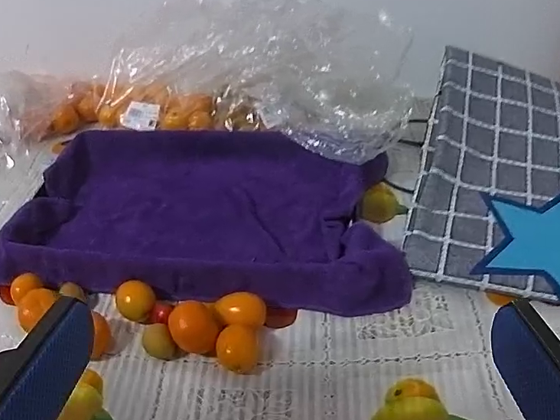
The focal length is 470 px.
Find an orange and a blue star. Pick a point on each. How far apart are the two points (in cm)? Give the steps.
Orange: at (192, 323), depth ~ 32.1 cm
Blue star: at (553, 241), depth ~ 38.5 cm
Offset in the image plane ~ 31.6 cm
Depth offset = 38.5 - 32.1 = 6.4 cm
Total distance = sqrt(offset in the image plane**2 + depth offset**2) = sqrt(31.6**2 + 6.4**2) = 32.2 cm
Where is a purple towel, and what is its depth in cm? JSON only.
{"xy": [213, 213], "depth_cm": 46.3}
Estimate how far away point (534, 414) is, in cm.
8.1
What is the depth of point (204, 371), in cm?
32.1
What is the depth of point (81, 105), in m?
0.630
